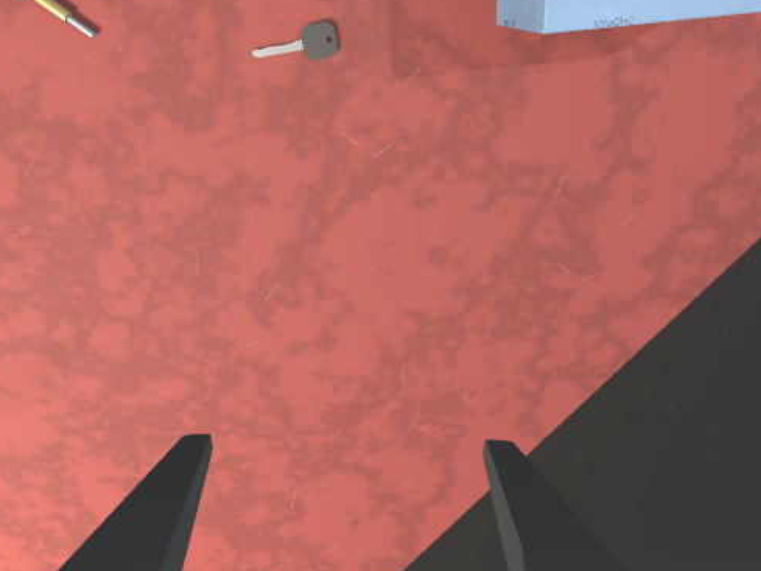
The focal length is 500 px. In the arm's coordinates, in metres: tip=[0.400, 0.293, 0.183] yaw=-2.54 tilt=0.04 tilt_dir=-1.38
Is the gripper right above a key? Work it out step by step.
Key: pixel (308, 42)
Spot straight below the gripper: (346, 156)
Offset right in the image ≈ -0.025 m
Offset up in the image ≈ 0.077 m
Image right, in the arm's axes = (cos(yaw), sin(yaw)) = (cos(-2.54), sin(-2.54)) = (-0.824, -0.566)
Image up, in the arm's axes = (-sin(yaw), cos(yaw)) = (0.566, -0.824)
Move = offset right × image right + offset up × image up = -0.025 × (-0.824, -0.566) + 0.077 × (0.566, -0.824) = (0.064, -0.049) m
Goal = tip + move = (0.400, 0.293) + (0.064, -0.049) = (0.464, 0.244) m
Distance to move = √(0.064² + (-0.049)²) = 0.081 m
Lined up (within 0.02 m)? 0.081 ≥ 0.02, so no
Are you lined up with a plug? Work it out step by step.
Plug: pixel (47, 3)
Spot straight below the gripper: (346, 156)
Offset right in the image ≈ -0.188 m
Offset up in the image ≈ 0.099 m
Image right, in the arm's axes = (cos(yaw), sin(yaw)) = (cos(-2.54), sin(-2.54)) = (-0.824, -0.566)
Image up, in the arm's axes = (-sin(yaw), cos(yaw)) = (0.566, -0.824)
Move = offset right × image right + offset up × image up = -0.188 × (-0.824, -0.566) + 0.099 × (0.566, -0.824) = (0.211, 0.025) m
Goal = tip + move = (0.400, 0.293) + (0.211, 0.025) = (0.611, 0.318) m
Distance to move = √(0.211² + 0.025²) = 0.212 m
Lined up (within 0.02 m)? 0.212 ≥ 0.02, so no
